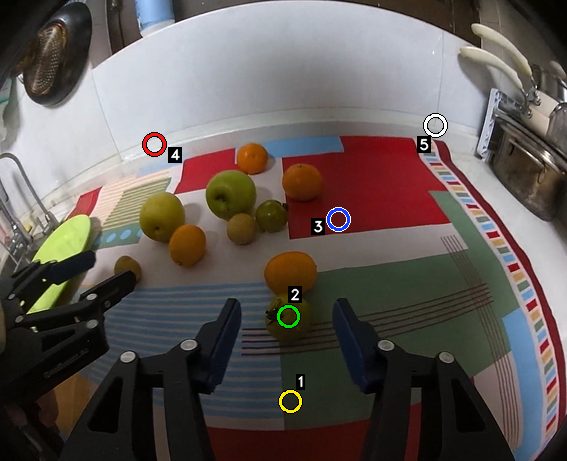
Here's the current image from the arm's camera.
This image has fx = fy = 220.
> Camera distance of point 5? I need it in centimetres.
28.5 centimeters
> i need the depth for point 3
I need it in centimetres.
20.3 centimeters
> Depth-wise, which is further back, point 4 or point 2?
point 4
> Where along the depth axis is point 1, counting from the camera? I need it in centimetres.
10.5 centimeters
